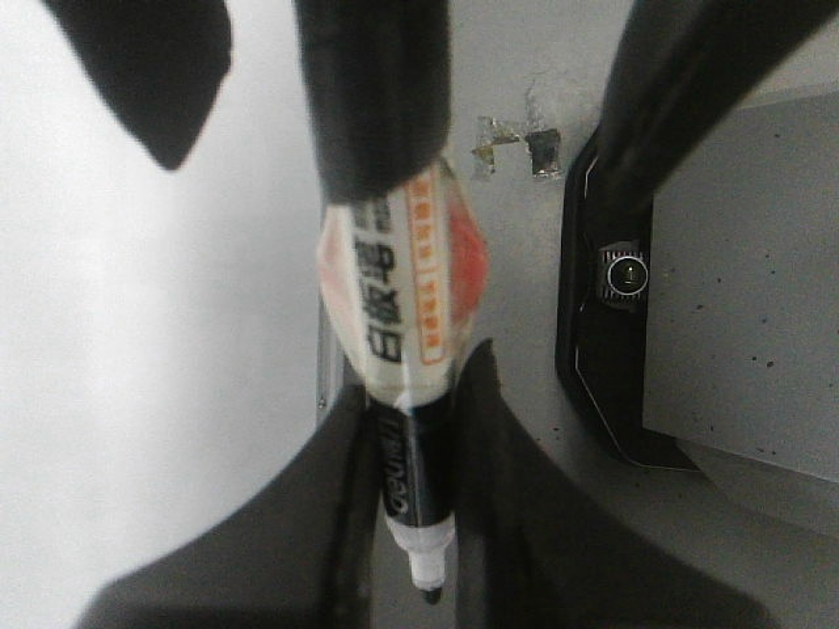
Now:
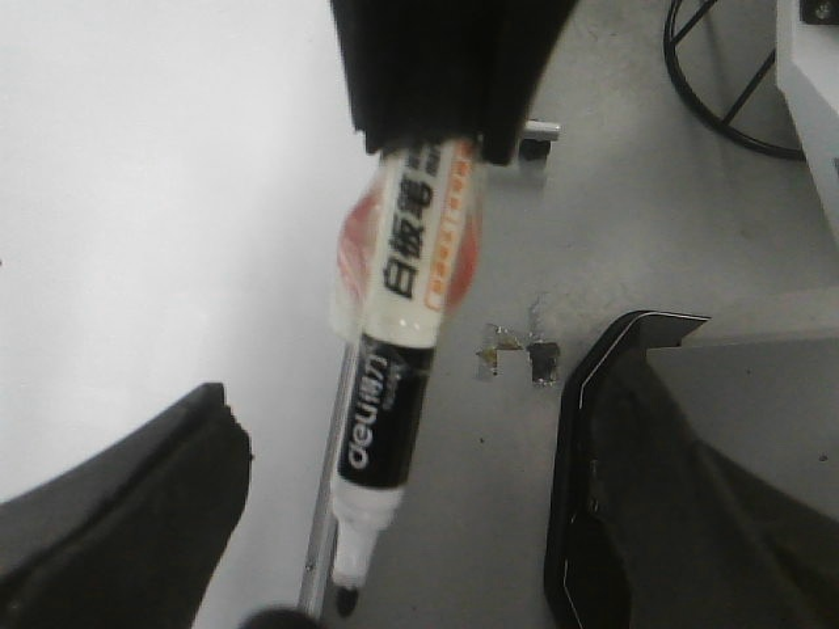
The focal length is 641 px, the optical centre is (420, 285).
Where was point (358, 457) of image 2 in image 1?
moved
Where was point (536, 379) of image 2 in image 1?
[537, 171]
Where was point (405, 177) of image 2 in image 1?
moved
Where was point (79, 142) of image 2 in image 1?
out of view
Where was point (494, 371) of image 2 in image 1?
[492, 168]
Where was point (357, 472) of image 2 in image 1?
moved
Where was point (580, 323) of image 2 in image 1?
[581, 103]
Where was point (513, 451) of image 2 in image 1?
[517, 248]
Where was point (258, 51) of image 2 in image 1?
out of view
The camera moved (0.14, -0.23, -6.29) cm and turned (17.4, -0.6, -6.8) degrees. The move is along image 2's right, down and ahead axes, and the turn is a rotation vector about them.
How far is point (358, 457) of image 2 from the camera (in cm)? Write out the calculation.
Match in image 1: it moved, so can't triangulate
Depth by eye ≈ 12.2 cm
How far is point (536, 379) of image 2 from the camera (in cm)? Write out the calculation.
Match in image 1: (537, 171)
Lens distortion: small
Corrected for the turn = (537, 171) rotated by (-17.4, 0.6, 6.8) degrees = (545, 382)
Parallax in x = 545 - 536 = 9 px, too small to triangulate
Depth by eye ≈ 108.1 cm
